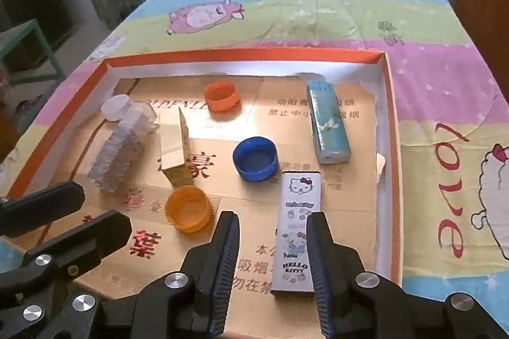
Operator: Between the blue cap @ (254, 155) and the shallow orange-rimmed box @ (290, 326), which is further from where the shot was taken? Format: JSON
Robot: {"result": "blue cap"}
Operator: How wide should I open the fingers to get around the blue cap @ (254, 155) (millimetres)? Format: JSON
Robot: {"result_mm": 30}
